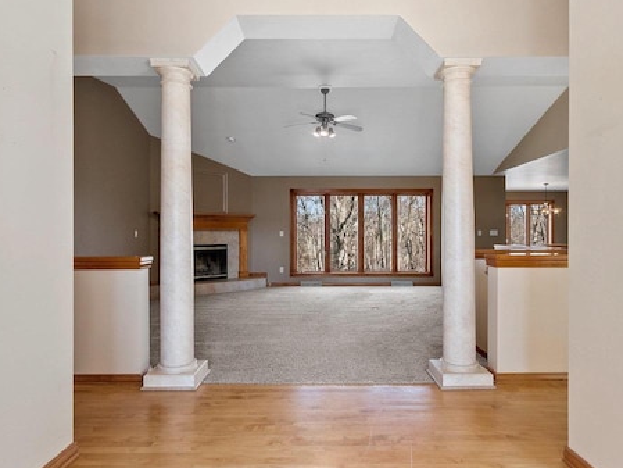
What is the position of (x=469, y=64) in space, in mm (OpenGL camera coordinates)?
(1183, 1261, -3270)

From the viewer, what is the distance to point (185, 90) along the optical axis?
11.2 feet

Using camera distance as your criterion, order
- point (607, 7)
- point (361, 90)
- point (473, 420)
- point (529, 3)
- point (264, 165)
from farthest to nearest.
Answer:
point (264, 165)
point (361, 90)
point (529, 3)
point (473, 420)
point (607, 7)

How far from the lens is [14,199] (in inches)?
74.5

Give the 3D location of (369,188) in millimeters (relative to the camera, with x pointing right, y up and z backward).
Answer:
(1321, 1026, -9872)

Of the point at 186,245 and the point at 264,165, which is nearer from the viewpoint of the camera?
the point at 186,245

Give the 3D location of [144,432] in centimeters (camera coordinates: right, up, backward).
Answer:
(-97, -116, -256)

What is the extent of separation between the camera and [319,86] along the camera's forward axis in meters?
5.52

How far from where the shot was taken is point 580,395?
6.69 ft

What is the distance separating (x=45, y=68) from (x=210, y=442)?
207cm

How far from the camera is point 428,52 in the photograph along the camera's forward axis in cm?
332

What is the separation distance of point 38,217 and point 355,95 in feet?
18.0

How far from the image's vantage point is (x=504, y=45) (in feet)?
10.6

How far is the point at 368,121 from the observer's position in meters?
7.49

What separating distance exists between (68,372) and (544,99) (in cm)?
677

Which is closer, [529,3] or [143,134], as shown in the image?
[529,3]

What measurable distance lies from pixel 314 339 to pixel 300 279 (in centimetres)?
526

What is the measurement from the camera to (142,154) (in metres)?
7.37

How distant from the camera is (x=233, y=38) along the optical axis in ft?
11.6

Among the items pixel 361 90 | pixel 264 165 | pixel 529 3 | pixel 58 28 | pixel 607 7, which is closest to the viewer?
pixel 607 7

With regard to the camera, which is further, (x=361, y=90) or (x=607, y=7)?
(x=361, y=90)

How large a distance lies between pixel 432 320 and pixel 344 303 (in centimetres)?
177

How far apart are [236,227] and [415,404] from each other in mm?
6896
